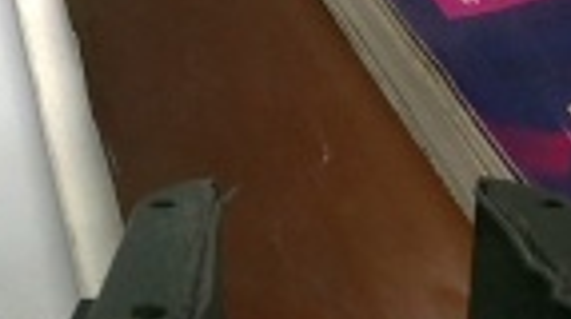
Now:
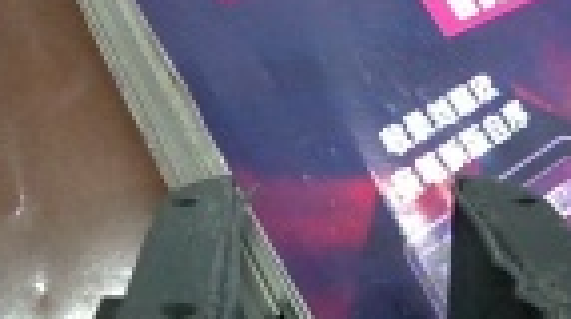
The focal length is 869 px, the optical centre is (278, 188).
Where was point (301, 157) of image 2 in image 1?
[515, 121]
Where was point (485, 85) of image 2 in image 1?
out of view
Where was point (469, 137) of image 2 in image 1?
out of view
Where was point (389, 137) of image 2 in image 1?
out of view
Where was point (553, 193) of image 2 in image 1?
out of view
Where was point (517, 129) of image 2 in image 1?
out of view
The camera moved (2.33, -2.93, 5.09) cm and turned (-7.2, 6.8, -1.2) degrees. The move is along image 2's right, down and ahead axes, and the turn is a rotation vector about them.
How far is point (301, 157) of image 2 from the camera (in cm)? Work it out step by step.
In image 1: (515, 121)
Lens distortion: small
With the camera's turn undone = (515, 121) rotated by (7.2, -6.8, 1.2) degrees = (413, 16)
Disparity in y = 16 - 157 = -141 px
Pixels from centre = 16 - 188 = -172 px
Depth = (focal length × move down - pixels from centre × move ahead) / disparity = (869 × (-2.93) - (-172) × 5.09) / (-141) = (-2546.17 - (-875.48)) / (-141) = -1670.69 / (-141) = 11.8 cm
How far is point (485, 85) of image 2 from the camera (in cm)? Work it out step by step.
In image 1: out of view, so can't triangulate
Depth by eye ≈ 14.1 cm
